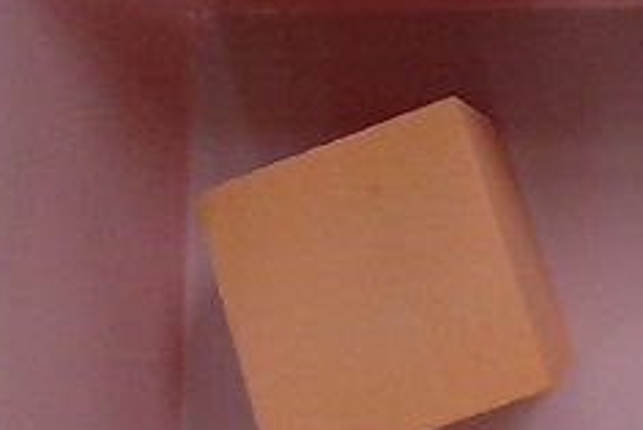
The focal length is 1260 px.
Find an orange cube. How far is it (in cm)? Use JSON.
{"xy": [392, 313], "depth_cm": 26.5}
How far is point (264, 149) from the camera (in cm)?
33.3
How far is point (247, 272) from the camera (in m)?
0.27
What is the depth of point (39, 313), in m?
0.27
